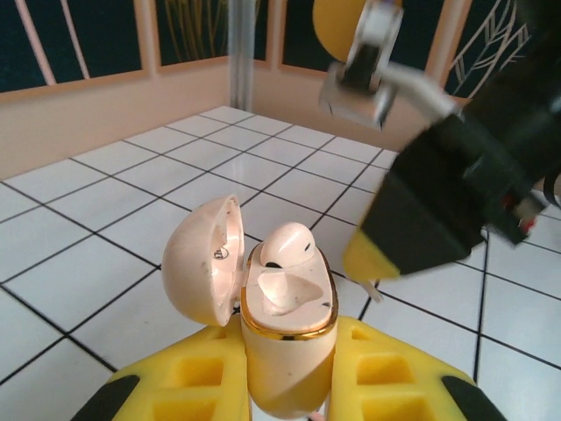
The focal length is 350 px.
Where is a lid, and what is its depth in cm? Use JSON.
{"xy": [199, 263], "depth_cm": 6.8}
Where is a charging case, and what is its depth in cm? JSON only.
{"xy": [290, 368], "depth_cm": 7.0}
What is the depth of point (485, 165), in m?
0.15
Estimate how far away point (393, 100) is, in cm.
19.2
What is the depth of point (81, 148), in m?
0.56
